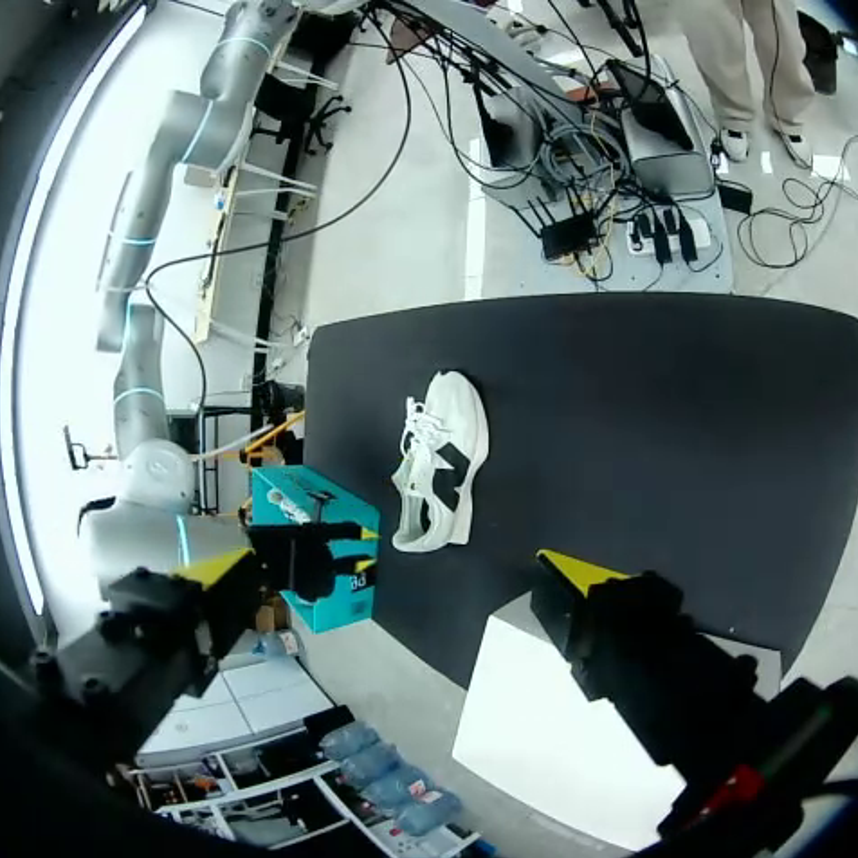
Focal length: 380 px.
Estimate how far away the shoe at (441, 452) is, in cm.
58.5
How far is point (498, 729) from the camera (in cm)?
36.2
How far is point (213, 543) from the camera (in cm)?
35.1
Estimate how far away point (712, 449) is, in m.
0.311
